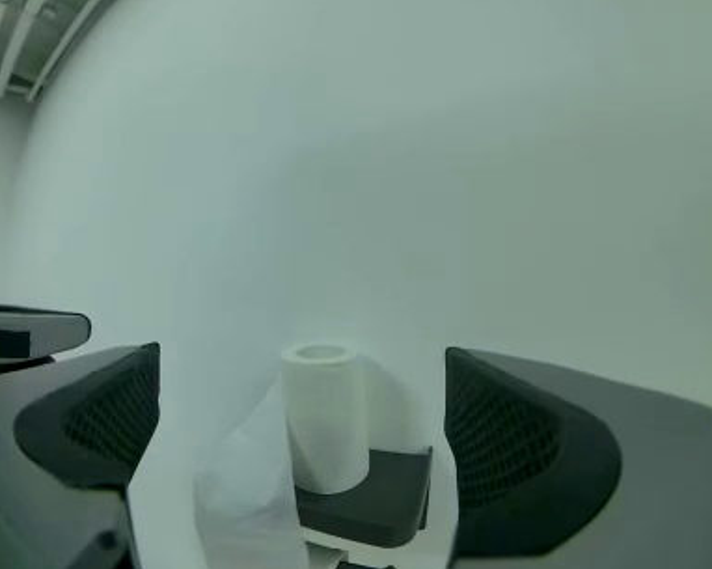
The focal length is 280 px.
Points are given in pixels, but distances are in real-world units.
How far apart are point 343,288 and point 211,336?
0.174m

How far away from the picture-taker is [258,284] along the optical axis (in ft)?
0.929

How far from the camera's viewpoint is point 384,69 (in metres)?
0.230

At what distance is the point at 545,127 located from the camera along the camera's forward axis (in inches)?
7.67

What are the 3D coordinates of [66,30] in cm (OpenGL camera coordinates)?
(-167.1, 141.5, -64.3)

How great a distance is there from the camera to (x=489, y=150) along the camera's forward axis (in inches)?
8.30

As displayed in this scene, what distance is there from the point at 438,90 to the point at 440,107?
0.71 inches

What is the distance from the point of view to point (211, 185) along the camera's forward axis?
302mm

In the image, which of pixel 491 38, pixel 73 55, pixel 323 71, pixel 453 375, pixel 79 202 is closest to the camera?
pixel 453 375

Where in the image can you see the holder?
[373,487]

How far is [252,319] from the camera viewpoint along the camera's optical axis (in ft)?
0.941

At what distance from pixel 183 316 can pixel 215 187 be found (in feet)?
0.564

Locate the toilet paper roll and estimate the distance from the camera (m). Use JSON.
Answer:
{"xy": [323, 415], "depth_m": 0.211}

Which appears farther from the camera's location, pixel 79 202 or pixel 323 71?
pixel 79 202

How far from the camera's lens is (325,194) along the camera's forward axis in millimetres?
257

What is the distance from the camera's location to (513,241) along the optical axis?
211mm

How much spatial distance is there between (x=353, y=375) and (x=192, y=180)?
1.016 feet

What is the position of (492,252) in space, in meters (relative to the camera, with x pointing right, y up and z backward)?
(0.107, 0.021, -0.217)

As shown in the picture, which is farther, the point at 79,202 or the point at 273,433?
the point at 79,202
